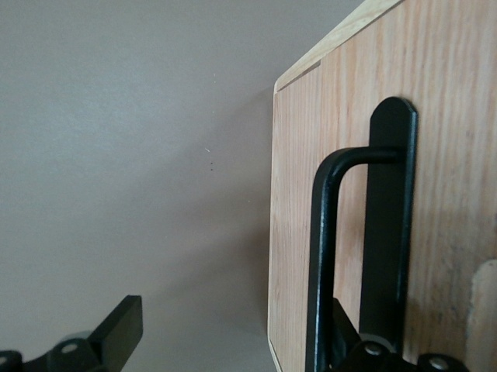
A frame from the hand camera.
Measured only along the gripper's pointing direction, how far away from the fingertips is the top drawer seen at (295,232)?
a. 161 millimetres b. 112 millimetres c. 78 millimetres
b
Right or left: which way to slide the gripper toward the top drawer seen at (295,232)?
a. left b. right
b
